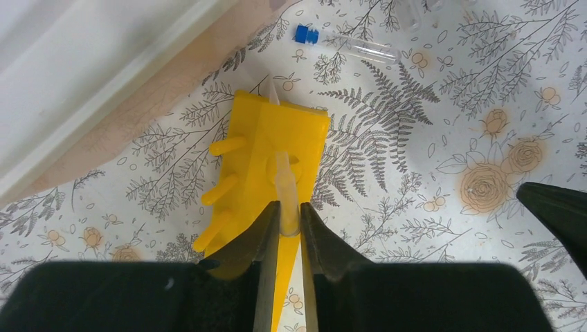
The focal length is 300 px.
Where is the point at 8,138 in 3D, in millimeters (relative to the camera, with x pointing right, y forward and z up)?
(-103, 106, 11)

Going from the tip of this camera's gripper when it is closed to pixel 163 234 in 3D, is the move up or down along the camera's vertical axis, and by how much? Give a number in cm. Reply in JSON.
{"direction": "down", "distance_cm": 4.2}

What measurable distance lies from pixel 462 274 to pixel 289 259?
0.152m

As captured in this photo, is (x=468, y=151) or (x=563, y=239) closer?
(x=563, y=239)

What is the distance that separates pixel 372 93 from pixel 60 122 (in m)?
0.208

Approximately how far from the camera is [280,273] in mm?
179

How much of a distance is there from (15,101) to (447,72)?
0.869 feet

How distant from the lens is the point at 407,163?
0.833 feet

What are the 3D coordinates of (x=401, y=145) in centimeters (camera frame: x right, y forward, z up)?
(9.0, 25.1, 2.0)

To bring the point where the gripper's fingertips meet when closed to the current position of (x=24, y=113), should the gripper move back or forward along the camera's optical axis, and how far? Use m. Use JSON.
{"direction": "back", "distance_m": 0.046}

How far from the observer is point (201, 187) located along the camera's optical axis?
10.51 inches

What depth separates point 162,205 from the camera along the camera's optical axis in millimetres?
272

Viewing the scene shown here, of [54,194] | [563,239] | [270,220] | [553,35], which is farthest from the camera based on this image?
[54,194]

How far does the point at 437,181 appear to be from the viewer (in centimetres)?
25.5

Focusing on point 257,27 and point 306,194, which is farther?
point 257,27

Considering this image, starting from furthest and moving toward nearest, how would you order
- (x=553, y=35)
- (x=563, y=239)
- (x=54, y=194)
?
(x=54, y=194) > (x=553, y=35) > (x=563, y=239)

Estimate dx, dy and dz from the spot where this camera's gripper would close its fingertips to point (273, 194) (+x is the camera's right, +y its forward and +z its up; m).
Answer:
(-0.010, 0.021, 0.004)

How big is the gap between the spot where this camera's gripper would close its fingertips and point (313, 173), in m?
0.028

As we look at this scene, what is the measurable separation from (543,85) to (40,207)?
0.455 meters

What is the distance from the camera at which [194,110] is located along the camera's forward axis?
25.5 centimetres

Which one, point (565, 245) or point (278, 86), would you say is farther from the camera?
point (278, 86)

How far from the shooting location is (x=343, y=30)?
0.778 feet

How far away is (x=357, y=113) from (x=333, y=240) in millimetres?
173

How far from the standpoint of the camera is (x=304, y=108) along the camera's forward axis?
0.809ft

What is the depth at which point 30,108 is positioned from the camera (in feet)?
0.338

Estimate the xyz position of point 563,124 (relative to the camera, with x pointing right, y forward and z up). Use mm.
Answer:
(220, 241, 36)

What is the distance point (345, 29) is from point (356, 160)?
0.349 ft
